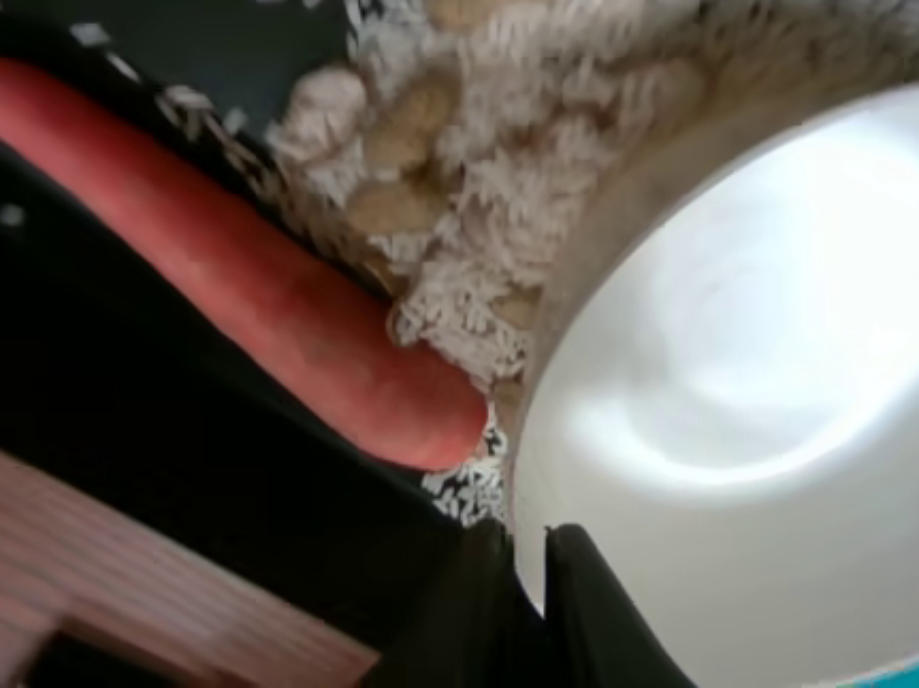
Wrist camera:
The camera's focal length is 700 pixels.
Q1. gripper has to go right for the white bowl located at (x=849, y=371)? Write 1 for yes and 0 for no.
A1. 1

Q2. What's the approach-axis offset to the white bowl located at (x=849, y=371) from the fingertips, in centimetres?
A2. approx. 6.2 cm

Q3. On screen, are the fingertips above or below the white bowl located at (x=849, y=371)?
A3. below

